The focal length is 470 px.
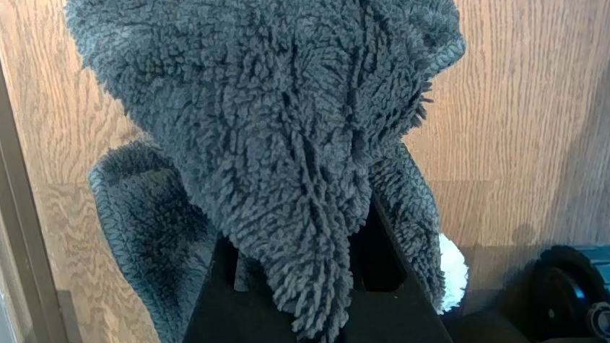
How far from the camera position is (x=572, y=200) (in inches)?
21.82

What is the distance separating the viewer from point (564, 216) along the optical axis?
0.56 m

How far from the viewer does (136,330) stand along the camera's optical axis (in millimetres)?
580

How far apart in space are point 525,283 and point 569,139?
185 millimetres

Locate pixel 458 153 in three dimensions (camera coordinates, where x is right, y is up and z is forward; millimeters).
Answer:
(161, 19, 520)

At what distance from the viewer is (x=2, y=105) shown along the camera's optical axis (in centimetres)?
43.4

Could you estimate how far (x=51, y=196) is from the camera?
49.4 centimetres

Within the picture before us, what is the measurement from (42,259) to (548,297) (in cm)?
56.0

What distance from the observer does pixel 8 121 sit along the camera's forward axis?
1.459ft

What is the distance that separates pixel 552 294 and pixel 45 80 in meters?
0.56

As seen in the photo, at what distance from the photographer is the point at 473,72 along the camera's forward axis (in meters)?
0.48

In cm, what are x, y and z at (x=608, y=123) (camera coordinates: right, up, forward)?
(31.0, 5.0, 51.8)

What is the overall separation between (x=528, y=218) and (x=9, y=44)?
57.8 centimetres

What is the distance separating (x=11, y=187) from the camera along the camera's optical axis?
0.45m

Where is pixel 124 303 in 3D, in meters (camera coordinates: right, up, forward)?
(-0.222, -0.163, 0.560)

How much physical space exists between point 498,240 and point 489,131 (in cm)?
13.7

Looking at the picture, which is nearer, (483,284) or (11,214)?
(11,214)

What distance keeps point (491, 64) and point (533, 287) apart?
10.39 inches

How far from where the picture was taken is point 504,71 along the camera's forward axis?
48.7cm
